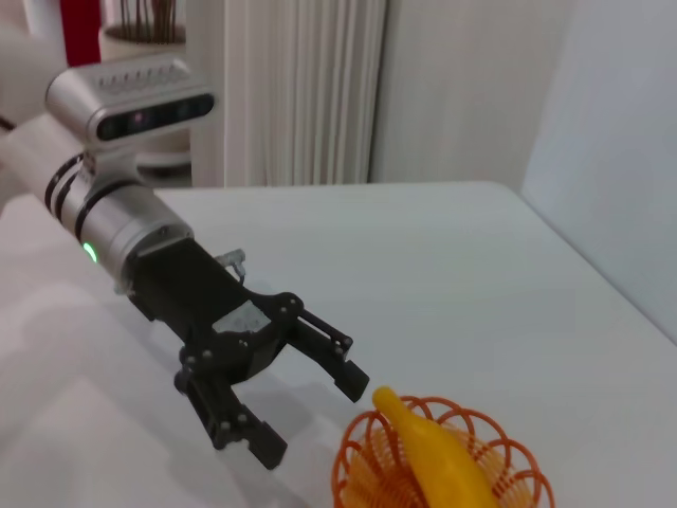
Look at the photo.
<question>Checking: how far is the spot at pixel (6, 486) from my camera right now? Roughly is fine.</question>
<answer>about 39cm</answer>
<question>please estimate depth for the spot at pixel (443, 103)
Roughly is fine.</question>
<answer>about 112cm</answer>
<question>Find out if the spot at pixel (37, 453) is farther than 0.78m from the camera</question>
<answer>no</answer>
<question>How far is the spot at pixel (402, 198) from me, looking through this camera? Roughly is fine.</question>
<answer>about 78cm</answer>
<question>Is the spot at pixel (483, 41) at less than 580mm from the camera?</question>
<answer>no</answer>
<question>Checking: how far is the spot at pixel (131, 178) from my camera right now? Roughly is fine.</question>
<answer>about 41cm</answer>
